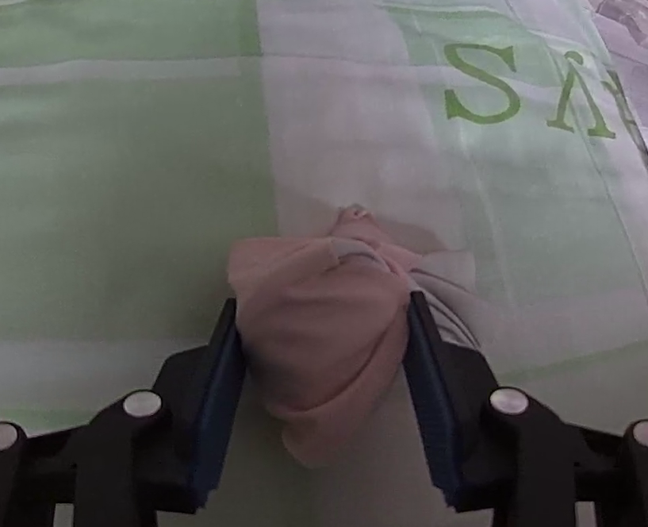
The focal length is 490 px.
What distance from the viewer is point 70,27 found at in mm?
159

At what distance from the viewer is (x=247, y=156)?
0.155 m

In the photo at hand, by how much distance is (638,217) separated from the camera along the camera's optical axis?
0.624 feet

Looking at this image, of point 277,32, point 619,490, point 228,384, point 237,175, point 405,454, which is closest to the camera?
point 619,490

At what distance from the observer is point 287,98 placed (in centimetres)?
16.7

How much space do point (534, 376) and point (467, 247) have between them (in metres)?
0.049

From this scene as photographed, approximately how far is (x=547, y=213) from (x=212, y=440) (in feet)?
0.488

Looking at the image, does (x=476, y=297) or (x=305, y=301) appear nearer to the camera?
(x=305, y=301)

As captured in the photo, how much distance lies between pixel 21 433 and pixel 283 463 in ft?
0.224

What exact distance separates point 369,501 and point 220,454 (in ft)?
0.180

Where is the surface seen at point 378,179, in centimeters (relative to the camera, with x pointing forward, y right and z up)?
(16.2, 1.8, 2.8)

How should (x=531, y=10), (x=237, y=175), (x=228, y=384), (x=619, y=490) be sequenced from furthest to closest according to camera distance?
1. (x=531, y=10)
2. (x=237, y=175)
3. (x=228, y=384)
4. (x=619, y=490)

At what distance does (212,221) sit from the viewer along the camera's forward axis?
0.143m

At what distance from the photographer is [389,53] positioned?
0.187 m

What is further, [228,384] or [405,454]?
[405,454]

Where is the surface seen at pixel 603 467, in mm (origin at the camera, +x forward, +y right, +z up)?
(69, 48, -37)

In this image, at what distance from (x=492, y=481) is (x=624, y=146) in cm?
20.8

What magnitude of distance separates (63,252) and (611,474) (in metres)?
0.142

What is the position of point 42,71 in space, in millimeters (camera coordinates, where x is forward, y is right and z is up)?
(148, -105, 67)

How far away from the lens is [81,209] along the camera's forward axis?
0.438 feet

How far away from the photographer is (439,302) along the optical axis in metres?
0.143

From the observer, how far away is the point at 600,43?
257mm

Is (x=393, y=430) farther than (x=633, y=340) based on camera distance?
No
